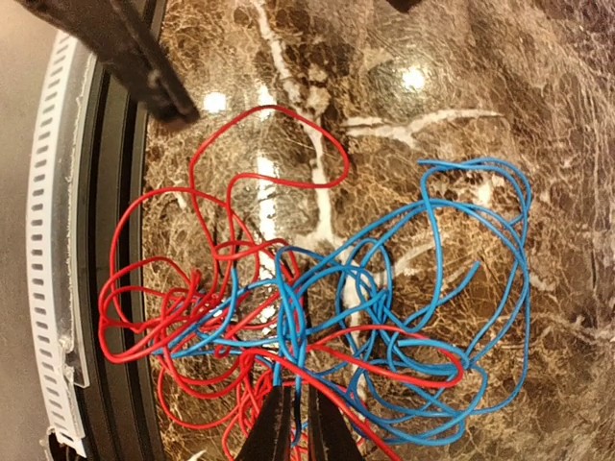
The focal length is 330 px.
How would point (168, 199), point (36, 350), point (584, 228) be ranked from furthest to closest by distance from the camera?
1. point (36, 350)
2. point (168, 199)
3. point (584, 228)

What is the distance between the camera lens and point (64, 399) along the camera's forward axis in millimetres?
181

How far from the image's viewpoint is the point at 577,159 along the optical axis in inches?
4.39

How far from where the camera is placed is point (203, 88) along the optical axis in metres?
0.158

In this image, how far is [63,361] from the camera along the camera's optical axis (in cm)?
17.3

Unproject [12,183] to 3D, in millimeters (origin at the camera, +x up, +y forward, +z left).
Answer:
(40, 202, 239)

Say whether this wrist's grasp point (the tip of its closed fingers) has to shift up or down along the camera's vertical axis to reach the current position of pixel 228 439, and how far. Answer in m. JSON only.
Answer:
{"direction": "down", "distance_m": 0.060}

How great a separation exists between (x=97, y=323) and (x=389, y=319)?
0.171 meters

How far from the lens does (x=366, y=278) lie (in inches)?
5.30

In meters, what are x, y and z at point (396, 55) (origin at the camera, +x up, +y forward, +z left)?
(0.082, 0.134, -0.046)

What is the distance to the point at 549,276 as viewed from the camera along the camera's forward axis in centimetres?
11.5

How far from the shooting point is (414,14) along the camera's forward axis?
131 mm

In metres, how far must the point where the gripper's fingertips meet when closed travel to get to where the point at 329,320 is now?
0.040

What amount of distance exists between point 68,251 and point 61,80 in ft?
0.440

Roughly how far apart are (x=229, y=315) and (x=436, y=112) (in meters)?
0.118

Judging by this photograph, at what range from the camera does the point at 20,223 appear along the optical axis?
196mm

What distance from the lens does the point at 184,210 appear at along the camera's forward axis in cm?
15.8

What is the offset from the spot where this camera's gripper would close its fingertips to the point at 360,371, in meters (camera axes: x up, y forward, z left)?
(-0.005, 0.030, -0.025)

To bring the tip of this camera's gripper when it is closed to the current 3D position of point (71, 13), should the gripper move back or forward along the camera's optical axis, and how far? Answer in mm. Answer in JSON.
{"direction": "back", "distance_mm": 61}

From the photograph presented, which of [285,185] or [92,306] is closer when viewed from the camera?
[285,185]

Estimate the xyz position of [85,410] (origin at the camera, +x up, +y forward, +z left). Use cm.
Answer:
(-12.9, 17.8, 15.3)

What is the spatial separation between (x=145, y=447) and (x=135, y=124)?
0.201 m

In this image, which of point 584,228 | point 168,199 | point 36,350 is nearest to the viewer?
point 584,228

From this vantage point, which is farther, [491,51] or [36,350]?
[36,350]

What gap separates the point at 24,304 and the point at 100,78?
182 millimetres

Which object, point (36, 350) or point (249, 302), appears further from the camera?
point (36, 350)

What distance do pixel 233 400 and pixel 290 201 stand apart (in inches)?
4.05
